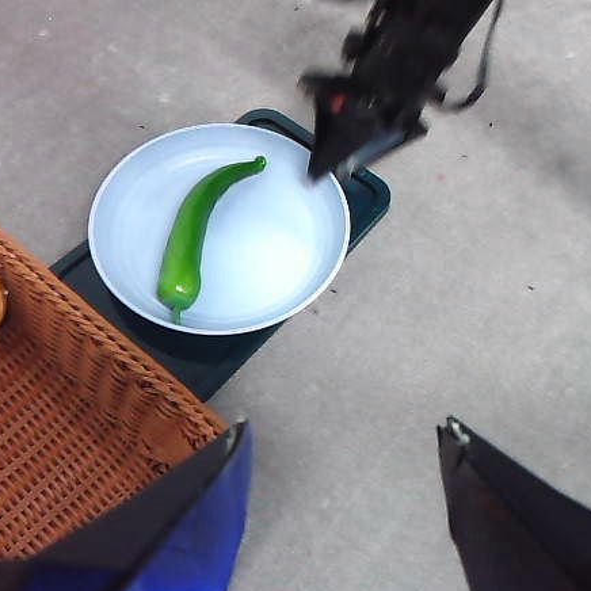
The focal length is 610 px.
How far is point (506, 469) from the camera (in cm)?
10.4
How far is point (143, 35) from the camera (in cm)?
62.8
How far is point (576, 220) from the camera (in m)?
0.562
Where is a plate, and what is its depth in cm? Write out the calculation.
Location: (278, 227)
Opposite edges: (88, 229), (349, 229)
Apparent size = 349 - 88 = 261 px
True size ≈ 20.2 cm
Distance from the camera = focal length × true size / apparent size = 610 × 20.2 / 261 = 47.2 cm
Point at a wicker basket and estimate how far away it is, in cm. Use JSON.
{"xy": [80, 419], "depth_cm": 41.8}
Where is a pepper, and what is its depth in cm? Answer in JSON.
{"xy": [179, 283], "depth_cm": 45.8}
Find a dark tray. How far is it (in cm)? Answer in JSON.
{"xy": [204, 361], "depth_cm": 45.6}
